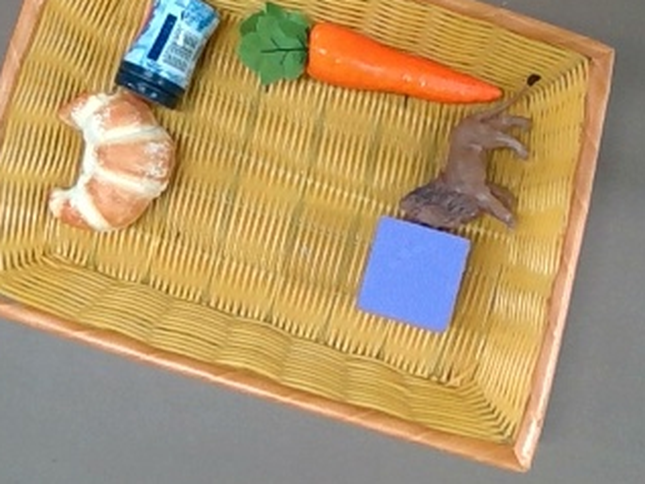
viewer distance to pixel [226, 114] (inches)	23
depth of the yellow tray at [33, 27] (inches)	20
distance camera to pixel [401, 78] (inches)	22
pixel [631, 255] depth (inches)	22
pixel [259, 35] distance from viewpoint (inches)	21
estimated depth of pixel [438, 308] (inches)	20
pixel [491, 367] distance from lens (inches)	22
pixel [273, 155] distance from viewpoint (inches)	23
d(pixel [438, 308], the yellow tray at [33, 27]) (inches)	13
